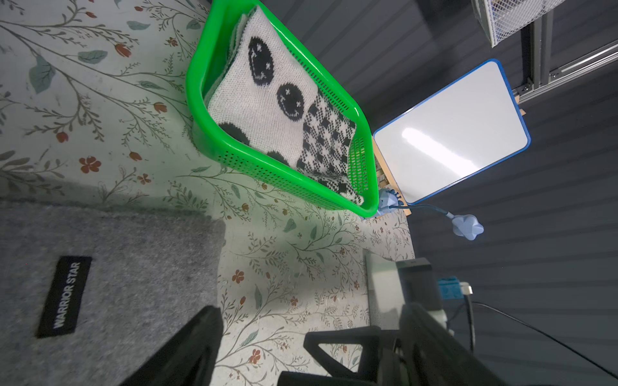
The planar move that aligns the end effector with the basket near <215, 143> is 9.6cm to the left and 2.9cm up.
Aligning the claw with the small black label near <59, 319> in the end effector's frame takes 17.0cm to the left and 5.0cm down.
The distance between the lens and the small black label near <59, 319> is 14.7cm.
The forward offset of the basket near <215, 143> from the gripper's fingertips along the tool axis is 16.0cm.
